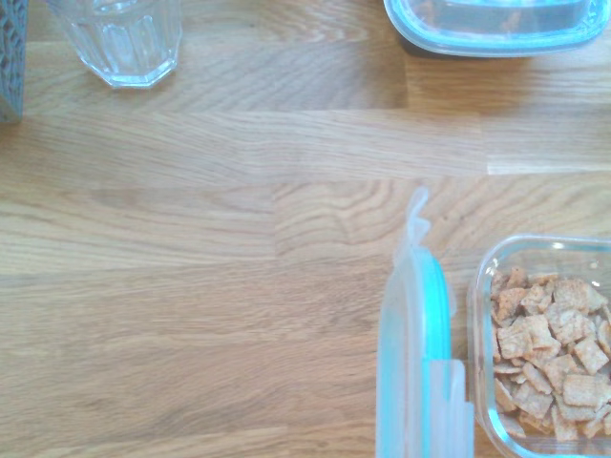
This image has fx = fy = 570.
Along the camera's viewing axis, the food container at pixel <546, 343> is 34.7cm out.
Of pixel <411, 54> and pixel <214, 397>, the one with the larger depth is pixel <411, 54>.
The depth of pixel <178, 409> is 34.0cm.
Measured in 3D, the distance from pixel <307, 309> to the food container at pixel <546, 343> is 14.6cm.
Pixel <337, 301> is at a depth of 36.7cm.
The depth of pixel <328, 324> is 36.3cm.
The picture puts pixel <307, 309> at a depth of 36.3cm.
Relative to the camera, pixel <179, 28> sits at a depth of 37.1cm.
